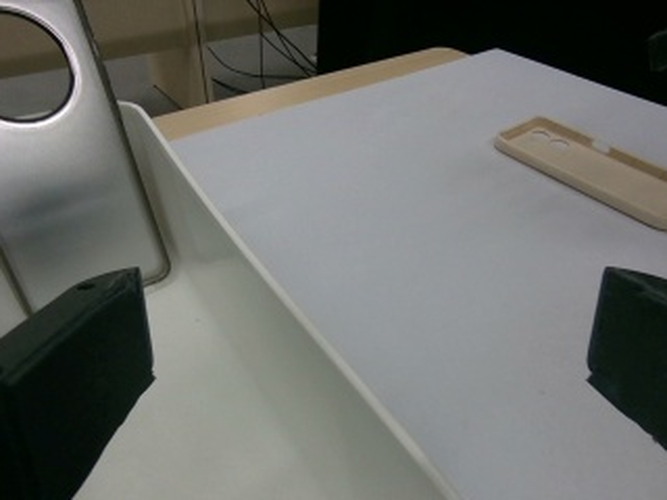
The case at pixel 605,169 appears at a camera distance of 40.2 cm.
The 3D distance between the point at 61,367 and the case at pixel 605,169 comes to 44.9 cm.
Of the point at 267,223 and the point at 90,230, the one with the larger depth is the point at 267,223.
Seen from the camera, the point at 174,44 lies at a depth of 156.5 cm.
Seen from the camera, the point at 249,482 lies at a depth of 19.6 cm.
Of the point at 78,165 and the point at 382,126, the lower depth value goes to the point at 78,165.
